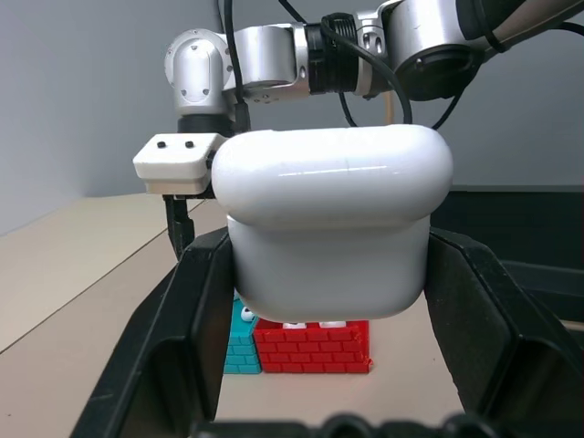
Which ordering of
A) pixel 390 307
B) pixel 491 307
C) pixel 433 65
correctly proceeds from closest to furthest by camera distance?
1. pixel 491 307
2. pixel 390 307
3. pixel 433 65

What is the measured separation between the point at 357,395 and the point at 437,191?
0.572 ft

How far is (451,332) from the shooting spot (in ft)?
0.25

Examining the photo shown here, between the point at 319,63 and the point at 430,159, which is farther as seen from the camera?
the point at 319,63

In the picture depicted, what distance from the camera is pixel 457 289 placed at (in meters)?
0.07

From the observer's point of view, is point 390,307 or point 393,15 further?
point 393,15

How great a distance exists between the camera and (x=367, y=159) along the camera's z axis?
70mm

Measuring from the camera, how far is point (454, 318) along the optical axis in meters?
0.07

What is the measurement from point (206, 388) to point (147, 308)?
1.8 centimetres

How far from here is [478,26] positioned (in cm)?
25.0

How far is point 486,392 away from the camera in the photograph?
65 mm

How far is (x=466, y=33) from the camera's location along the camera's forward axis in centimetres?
25.4

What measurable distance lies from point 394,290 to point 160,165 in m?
0.18

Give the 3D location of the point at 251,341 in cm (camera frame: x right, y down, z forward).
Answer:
(-2.6, 7.9, 23.4)

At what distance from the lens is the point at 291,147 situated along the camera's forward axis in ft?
0.24

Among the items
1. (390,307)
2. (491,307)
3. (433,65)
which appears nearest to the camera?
(491,307)

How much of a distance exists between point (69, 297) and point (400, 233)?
0.42m

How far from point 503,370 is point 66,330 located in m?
0.37

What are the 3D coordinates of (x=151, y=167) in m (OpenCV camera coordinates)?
(-0.089, -0.034, 0.226)

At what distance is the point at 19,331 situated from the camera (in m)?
0.34

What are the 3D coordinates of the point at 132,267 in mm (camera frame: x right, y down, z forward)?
(-195, 57, 441)

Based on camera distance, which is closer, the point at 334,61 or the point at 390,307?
the point at 390,307

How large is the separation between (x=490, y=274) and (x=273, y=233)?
0.148 feet
